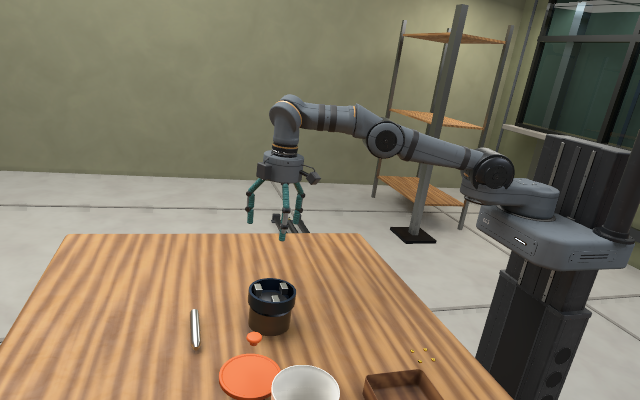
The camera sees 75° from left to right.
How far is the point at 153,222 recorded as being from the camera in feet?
11.430

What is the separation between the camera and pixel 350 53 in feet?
15.823

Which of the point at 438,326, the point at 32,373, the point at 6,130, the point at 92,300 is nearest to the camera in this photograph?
the point at 32,373

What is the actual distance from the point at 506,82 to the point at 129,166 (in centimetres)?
476.8

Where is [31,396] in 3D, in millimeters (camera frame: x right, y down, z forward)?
(-503, 343, 734)

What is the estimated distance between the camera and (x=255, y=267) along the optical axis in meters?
1.277

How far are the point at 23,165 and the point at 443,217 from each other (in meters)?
4.382

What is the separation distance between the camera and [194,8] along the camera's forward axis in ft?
13.793

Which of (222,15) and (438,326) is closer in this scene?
(438,326)

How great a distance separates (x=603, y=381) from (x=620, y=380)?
0.379ft

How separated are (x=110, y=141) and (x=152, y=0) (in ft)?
4.829

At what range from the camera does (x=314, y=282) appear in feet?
4.059

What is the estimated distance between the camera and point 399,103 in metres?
5.216

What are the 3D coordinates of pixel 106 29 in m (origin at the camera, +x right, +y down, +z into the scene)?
(-2.054, -1.640, 4.044)

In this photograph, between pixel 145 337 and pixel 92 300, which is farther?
pixel 92 300

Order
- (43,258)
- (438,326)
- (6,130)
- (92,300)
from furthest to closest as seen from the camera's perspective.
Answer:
(6,130) → (43,258) → (438,326) → (92,300)

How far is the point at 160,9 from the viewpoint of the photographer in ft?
13.518

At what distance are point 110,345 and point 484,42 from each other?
399.4cm

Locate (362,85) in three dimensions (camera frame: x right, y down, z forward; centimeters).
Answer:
(50.5, -136.0, 499.5)

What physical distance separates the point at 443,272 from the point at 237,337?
2.630 metres

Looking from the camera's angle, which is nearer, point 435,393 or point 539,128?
point 435,393

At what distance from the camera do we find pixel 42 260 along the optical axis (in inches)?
106.48

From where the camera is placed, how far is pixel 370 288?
4.090 feet
